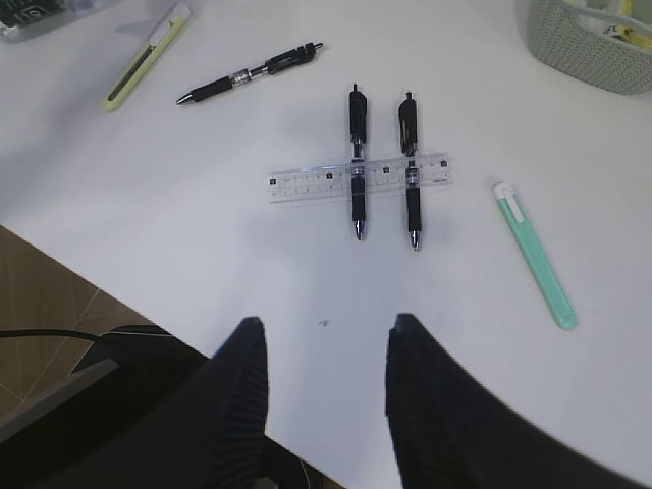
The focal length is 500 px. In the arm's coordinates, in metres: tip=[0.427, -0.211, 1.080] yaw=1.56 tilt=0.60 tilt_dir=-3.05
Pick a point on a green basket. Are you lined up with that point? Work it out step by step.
Green basket: at (614, 65)
Where the gripper would land, going straight down: (341, 315)
Error right in the picture ≈ 0.225 m
Error up in the picture ≈ 0.200 m
Picture right, in the arm's axes = (cos(yaw), sin(yaw)) = (cos(1.56), sin(1.56)) = (0.011, 1.000)
Picture up, in the arm's axes = (-sin(yaw), cos(yaw)) = (-1.000, 0.011)
Move = error right × picture right + error up × picture up = 0.225 × (0.011, 1.000) + 0.200 × (-1.000, 0.011) = (-0.198, 0.227) m
Goal = tip + move = (0.427, -0.211) + (-0.198, 0.227) = (0.229, 0.016) m
Length of the move = √((-0.198)² + 0.227²) = 0.301 m
Lined up (within 0.02 m)? 0.301 ≥ 0.02, so no
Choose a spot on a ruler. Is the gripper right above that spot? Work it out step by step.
Ruler: at (320, 182)
Where the gripper would land, going straight down: (341, 315)
Error right in the picture ≈ -0.017 m
Error up in the picture ≈ 0.116 m
Picture right, in the arm's axes = (cos(yaw), sin(yaw)) = (cos(1.56), sin(1.56)) = (0.011, 1.000)
Picture up, in the arm's axes = (-sin(yaw), cos(yaw)) = (-1.000, 0.011)
Move = error right × picture right + error up × picture up = -0.017 × (0.011, 1.000) + 0.116 × (-1.000, 0.011) = (-0.116, -0.016) m
Goal = tip + move = (0.427, -0.211) + (-0.116, -0.016) = (0.311, -0.227) m
Length of the move = √((-0.116)² + (-0.016)²) = 0.117 m
Lined up (within 0.02 m)? 0.117 ≥ 0.02, so no
